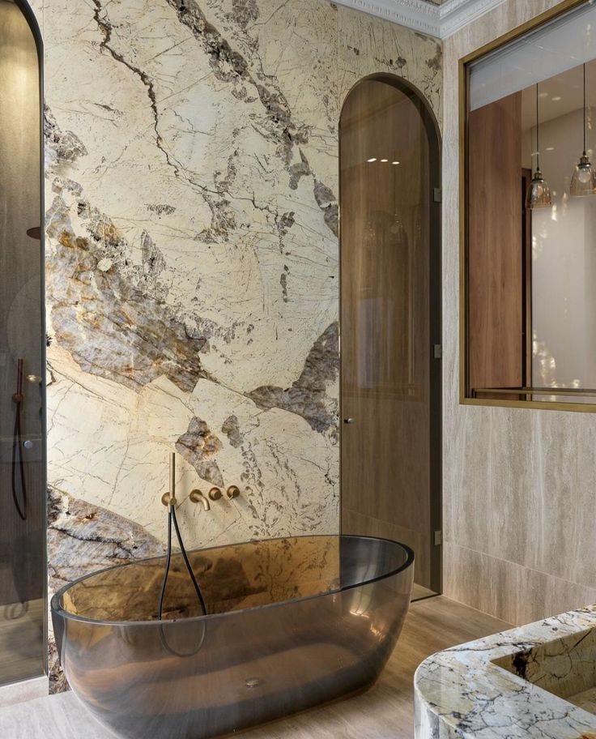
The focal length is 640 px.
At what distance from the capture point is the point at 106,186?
2.49 meters

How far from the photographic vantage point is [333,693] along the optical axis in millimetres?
2268

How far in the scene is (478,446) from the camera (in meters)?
3.17

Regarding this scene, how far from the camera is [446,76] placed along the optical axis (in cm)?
338

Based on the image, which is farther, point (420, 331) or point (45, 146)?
point (420, 331)

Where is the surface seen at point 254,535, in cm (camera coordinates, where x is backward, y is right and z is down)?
(-283, -19, 74)

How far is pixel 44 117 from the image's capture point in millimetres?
2371

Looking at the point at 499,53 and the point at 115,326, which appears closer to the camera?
the point at 115,326

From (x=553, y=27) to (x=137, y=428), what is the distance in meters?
2.51

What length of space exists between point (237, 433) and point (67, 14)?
5.81 ft

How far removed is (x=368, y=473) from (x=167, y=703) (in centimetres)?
155

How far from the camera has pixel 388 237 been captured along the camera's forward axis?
3246mm

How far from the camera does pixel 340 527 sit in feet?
10.1

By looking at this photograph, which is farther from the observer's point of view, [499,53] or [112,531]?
[499,53]

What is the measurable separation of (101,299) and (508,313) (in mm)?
1873

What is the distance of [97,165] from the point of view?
2.47 meters

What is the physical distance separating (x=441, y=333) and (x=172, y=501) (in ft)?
5.50

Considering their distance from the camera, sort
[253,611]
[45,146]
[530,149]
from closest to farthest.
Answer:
[253,611]
[45,146]
[530,149]

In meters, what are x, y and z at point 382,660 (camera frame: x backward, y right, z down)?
(-2.36, 0.31, 1.08)

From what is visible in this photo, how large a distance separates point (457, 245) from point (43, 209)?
200 centimetres

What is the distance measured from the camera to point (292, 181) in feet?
9.61

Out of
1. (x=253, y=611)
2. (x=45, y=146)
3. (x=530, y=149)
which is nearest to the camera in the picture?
(x=253, y=611)

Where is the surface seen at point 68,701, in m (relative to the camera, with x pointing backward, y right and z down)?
(-2.34, -0.85, 1.22)
